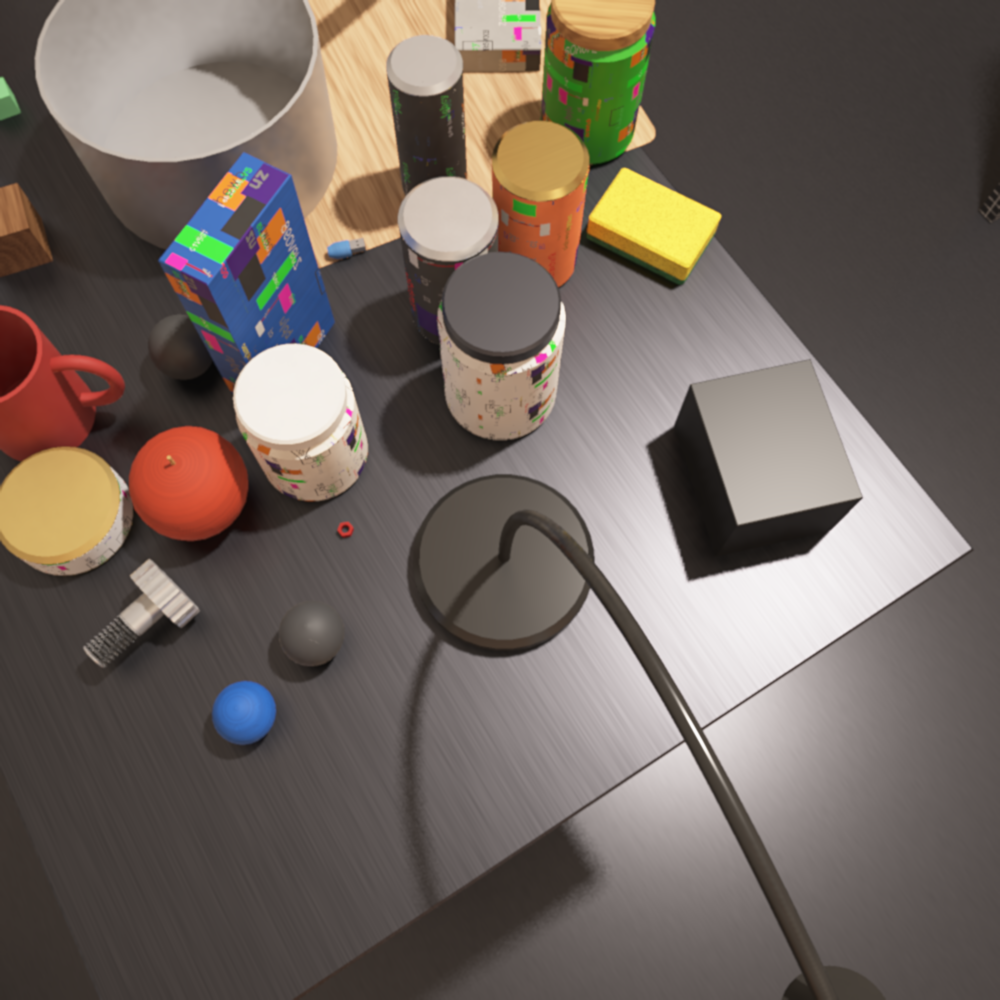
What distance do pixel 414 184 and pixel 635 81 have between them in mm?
182

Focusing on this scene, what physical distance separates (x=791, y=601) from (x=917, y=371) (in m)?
1.199

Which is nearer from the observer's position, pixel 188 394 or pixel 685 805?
pixel 188 394

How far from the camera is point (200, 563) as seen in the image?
699 millimetres

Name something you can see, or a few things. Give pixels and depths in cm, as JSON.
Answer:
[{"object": "can", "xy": [442, 240], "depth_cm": 64.8}, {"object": "plug", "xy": [345, 248], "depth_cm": 77.6}]

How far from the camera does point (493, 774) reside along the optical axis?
0.650 m

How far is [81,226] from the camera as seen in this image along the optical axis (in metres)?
0.796

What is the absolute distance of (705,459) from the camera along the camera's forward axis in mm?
675

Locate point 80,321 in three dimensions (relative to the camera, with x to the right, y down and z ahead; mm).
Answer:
(-321, -137, 766)

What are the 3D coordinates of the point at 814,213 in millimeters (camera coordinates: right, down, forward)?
(580, -529, 1843)

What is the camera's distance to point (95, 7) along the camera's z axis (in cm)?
75.3

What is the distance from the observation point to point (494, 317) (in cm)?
62.2

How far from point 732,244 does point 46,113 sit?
127.8 cm

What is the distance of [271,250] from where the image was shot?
0.624 metres

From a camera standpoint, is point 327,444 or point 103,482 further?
point 103,482

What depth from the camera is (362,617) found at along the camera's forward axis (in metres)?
0.686

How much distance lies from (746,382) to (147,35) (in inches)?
21.74

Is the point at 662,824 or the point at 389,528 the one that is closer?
the point at 389,528
